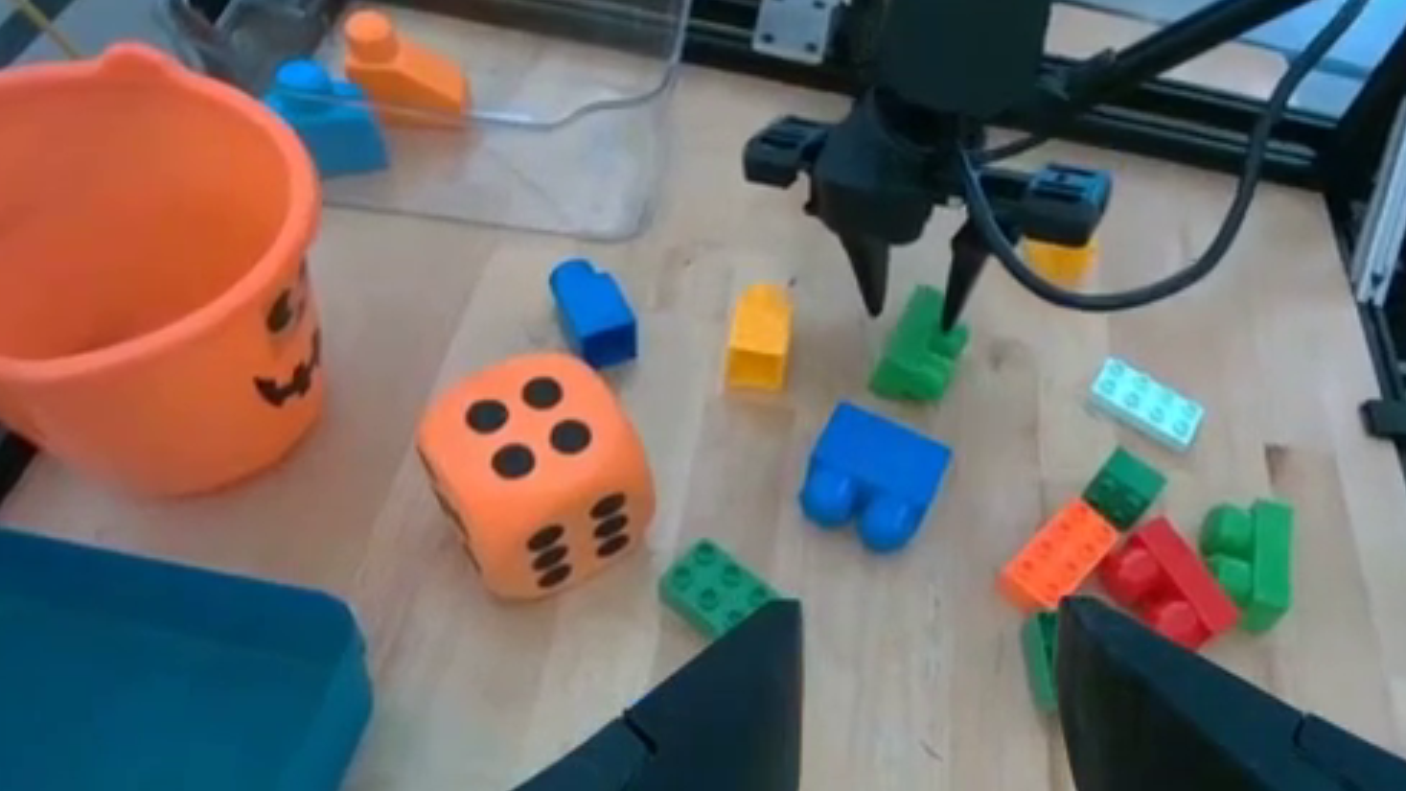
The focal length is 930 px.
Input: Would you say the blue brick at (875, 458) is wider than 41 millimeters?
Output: yes
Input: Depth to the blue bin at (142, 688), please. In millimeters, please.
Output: Roughly 381 millimeters.
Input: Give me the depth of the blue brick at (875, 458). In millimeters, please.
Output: It's 464 millimeters away.
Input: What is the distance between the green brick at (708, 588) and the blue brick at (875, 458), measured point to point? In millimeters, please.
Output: It's about 105 millimeters.
